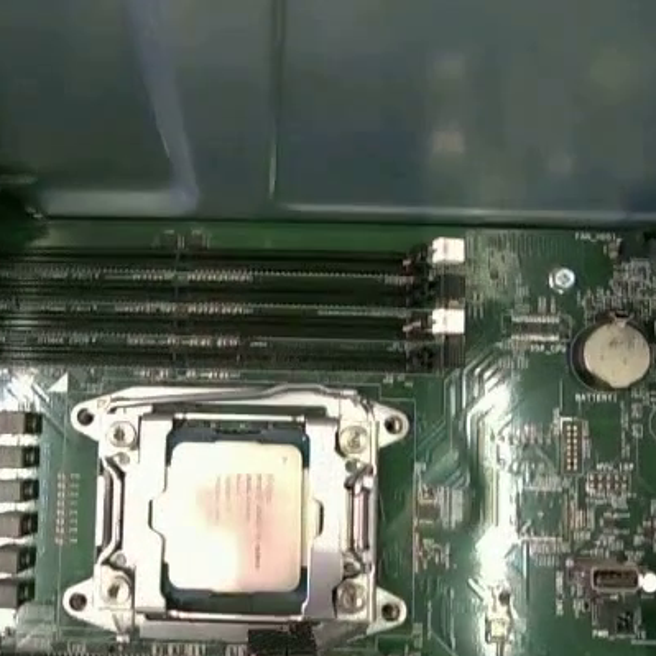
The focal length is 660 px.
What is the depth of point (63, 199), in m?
0.201
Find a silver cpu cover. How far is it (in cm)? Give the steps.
Location: (235, 510)
Edge pixels: (97, 510), (375, 515)
Size in the image = √((375 - 97)² + (515 - 510)²) = 278 px
Actual size ≈ 8.2 cm
Depth = focal length × actual size / size in the image = 660 × 8.2 / 278 = 19.5 cm
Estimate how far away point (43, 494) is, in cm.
19.9
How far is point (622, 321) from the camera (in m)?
0.194
